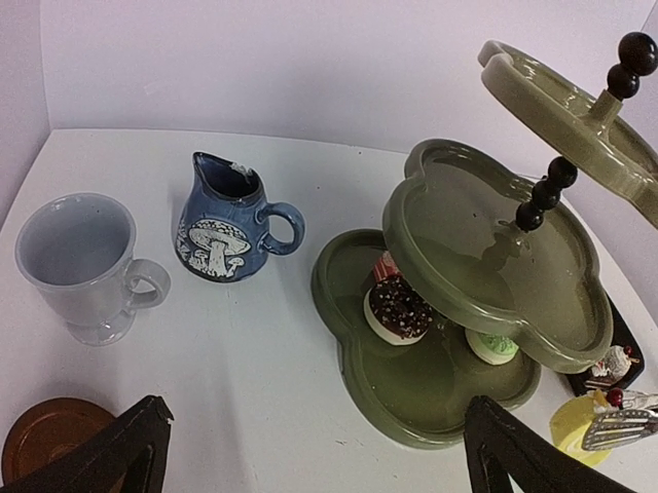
Would you disagree or agree with calling it a mistake to say the pale mug is right of the gripper from the camera's view?
=> agree
Suppose another picture is butted against this photo's left edge. Is the pale mug nearer that shared border than the opposite edge?
=> yes
